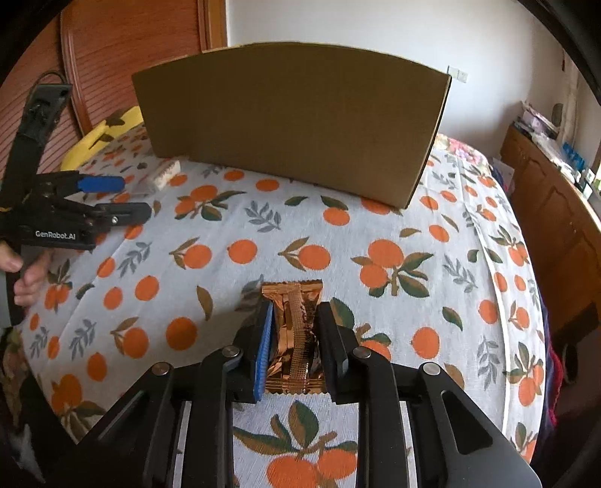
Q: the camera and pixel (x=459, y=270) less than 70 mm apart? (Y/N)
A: N
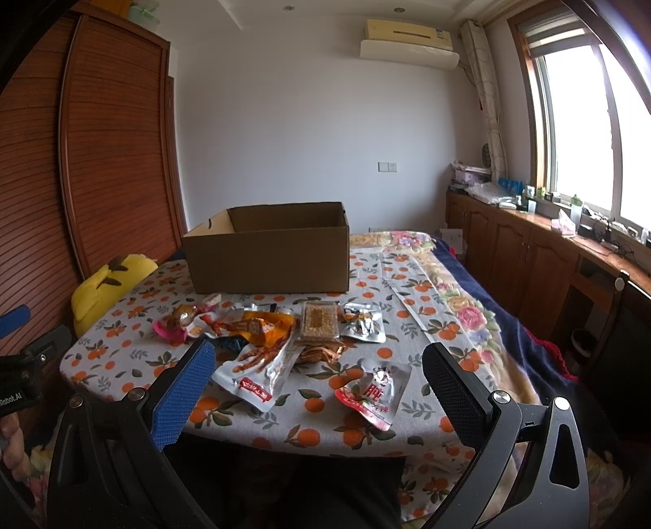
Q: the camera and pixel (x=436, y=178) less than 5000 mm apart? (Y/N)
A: Y
